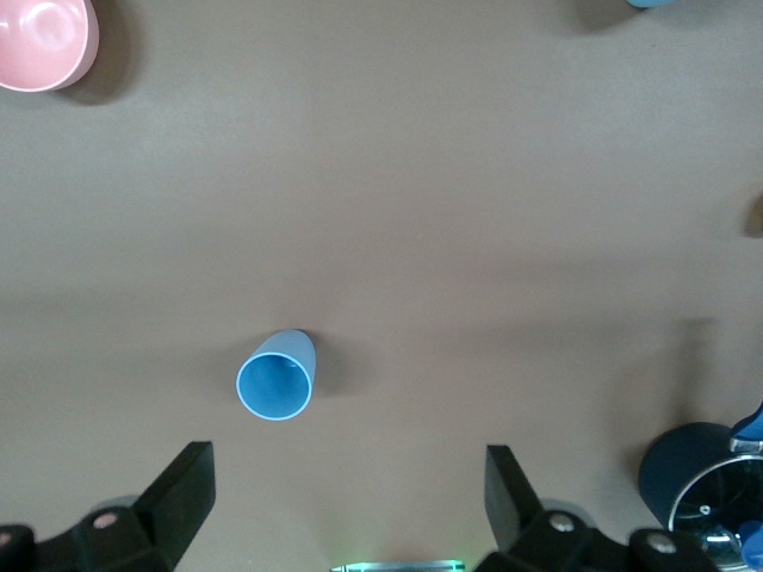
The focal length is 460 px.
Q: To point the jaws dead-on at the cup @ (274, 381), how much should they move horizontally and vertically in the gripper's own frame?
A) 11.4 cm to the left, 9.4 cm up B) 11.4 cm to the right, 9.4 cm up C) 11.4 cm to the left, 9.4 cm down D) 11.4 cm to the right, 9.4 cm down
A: C
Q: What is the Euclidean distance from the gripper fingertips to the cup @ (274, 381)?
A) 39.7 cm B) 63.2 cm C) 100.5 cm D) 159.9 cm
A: A
